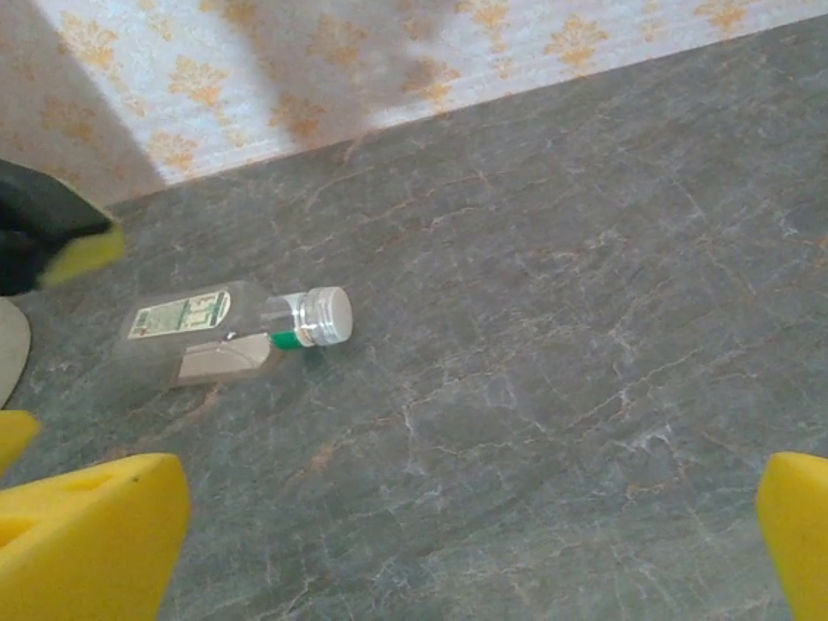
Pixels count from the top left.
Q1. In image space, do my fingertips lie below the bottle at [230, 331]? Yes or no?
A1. yes

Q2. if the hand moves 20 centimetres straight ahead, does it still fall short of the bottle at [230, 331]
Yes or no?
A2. yes

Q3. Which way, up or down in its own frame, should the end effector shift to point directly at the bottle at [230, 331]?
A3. down

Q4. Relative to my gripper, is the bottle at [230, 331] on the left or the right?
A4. left

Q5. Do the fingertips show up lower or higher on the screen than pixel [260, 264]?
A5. lower

